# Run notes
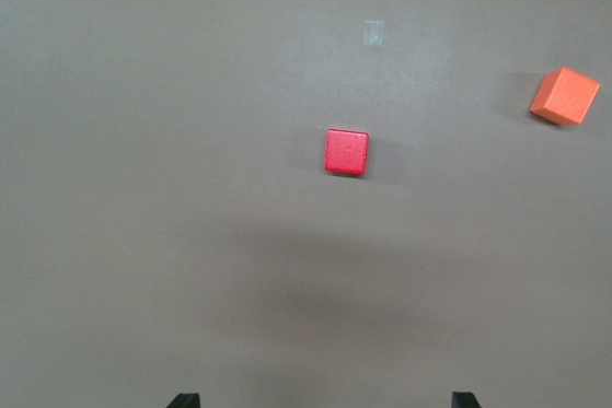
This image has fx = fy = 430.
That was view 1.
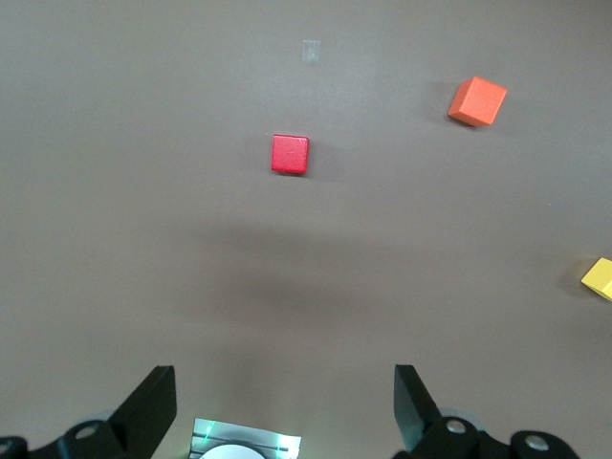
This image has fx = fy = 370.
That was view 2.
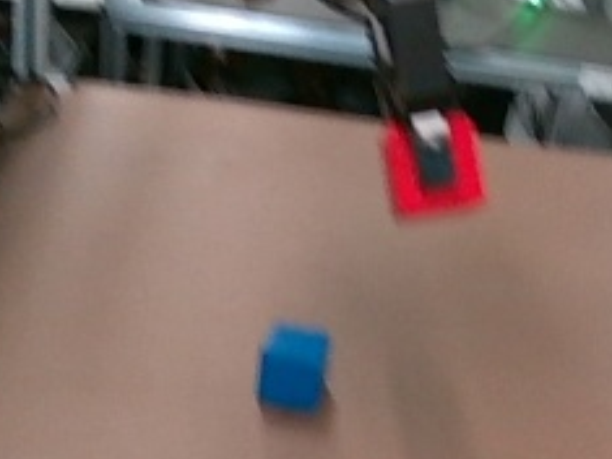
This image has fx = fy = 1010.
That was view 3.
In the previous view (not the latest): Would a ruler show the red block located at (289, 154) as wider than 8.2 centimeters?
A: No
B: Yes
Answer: A: No
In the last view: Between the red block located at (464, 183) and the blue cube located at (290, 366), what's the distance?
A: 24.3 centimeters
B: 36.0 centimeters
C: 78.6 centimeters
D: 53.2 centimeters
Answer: A: 24.3 centimeters
